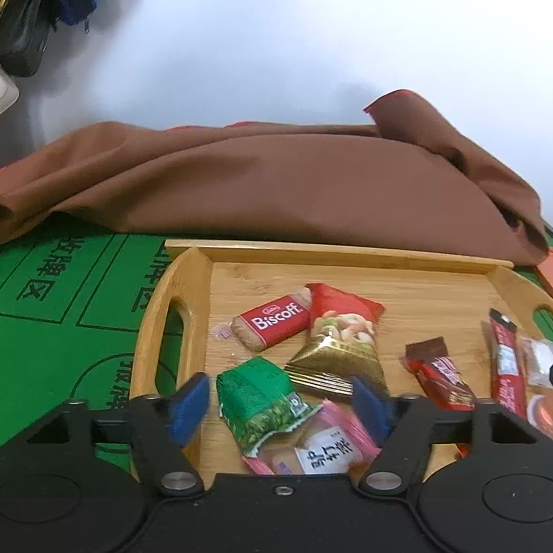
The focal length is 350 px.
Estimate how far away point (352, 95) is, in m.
0.726
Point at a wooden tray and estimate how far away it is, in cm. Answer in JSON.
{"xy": [379, 255], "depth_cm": 31.8}
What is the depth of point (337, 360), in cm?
19.9
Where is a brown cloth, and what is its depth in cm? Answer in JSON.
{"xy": [266, 186], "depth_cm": 33.5}
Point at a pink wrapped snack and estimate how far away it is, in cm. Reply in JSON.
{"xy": [323, 449], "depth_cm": 15.2}
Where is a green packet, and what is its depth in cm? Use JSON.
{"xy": [259, 402], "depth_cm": 17.1}
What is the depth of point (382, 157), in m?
0.413
